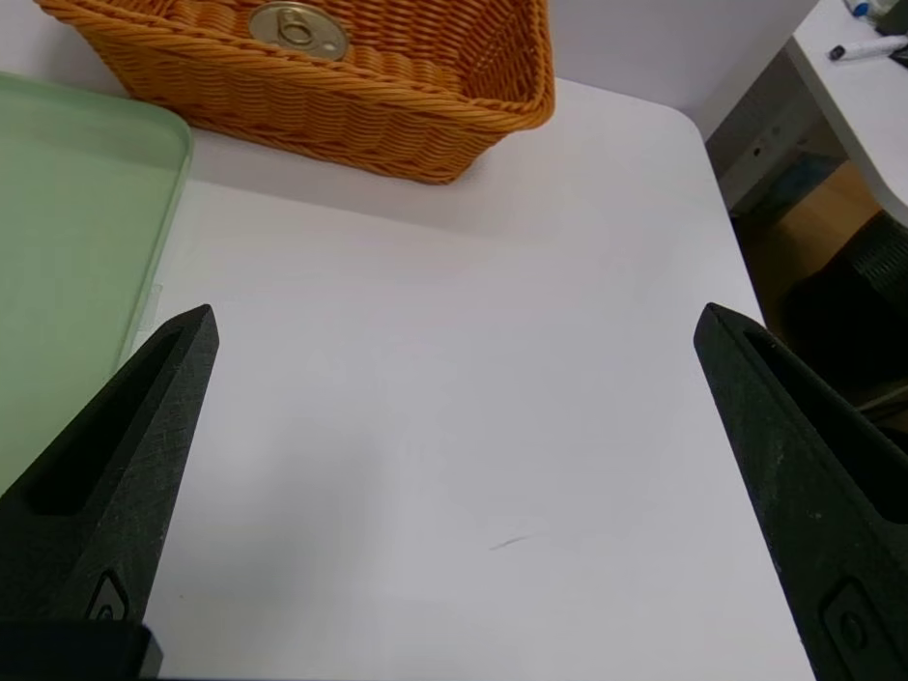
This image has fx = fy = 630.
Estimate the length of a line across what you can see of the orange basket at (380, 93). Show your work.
True size ≈ 25.8 cm
Edge pixels: (127, 91), (553, 91)
Size in the image = 553 - 127 = 426 px
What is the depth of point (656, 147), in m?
0.52
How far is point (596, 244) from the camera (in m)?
0.44
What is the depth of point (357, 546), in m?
0.29
